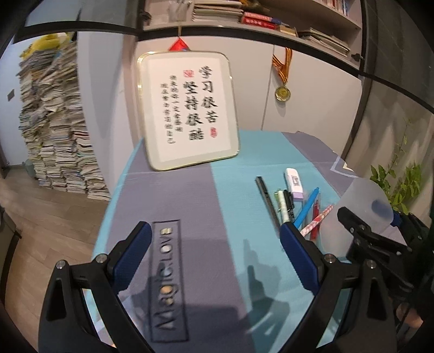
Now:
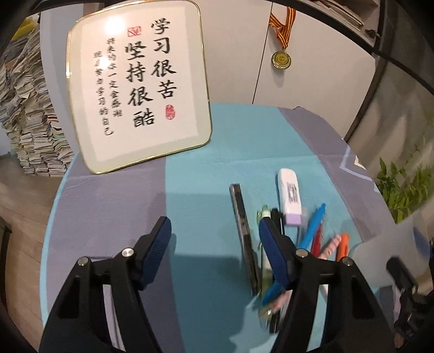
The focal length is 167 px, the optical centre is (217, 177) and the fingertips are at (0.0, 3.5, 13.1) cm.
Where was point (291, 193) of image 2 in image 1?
[294, 181]
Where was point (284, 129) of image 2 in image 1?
[287, 146]
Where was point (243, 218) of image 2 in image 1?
[266, 194]
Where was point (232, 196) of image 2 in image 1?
[257, 183]
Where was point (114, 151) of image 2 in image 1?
[174, 155]
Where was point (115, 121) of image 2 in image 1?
[176, 134]
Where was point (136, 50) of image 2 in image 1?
[190, 87]
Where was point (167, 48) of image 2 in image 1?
[211, 88]
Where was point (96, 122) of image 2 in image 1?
[162, 133]
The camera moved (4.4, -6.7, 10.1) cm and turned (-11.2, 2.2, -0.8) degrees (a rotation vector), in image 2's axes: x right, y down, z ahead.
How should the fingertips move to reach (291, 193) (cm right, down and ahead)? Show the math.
Same point in image 1: (294, 181)
Lens distortion: small
Corrected for the turn = (294, 181) rotated by (11.2, -2.2, 0.8) degrees = (288, 149)
Shift in y = 149 - 193 = -44 px
Pixels from centre = 149 - 177 = -28 px
Depth = (focal length * move down - pixels from centre * move ahead) / shift = (167 * (-6.7) - (-28) * 10.1) / (-44) = (-1118.9 - (-282.8)) / (-44) = -836.1 / (-44) = 19.0 cm
Right of the camera ≈ 9.0 cm
Down from the camera ≈ 2.0 cm
Offset = (right, down, depth) - fingertips = (9.0, 2.0, 19.0) - (0.0, 3.5, 13.1) = (9.0, -1.5, 5.9) cm
Would closing now pinch that exact spot? no
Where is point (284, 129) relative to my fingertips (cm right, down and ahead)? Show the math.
Same point in image 1: (287, 146)
Lens distortion: too large to triangulate
Depth by eye ≈ 30.6 cm
Right of the camera ≈ 13.3 cm
Down from the camera ≈ -9.6 cm
Offset = (right, down, depth) - fingertips = (13.3, -9.6, 30.6) - (0.0, 3.5, 13.1) = (13.3, -13.1, 17.5) cm
Would closing now pinch that exact spot? no
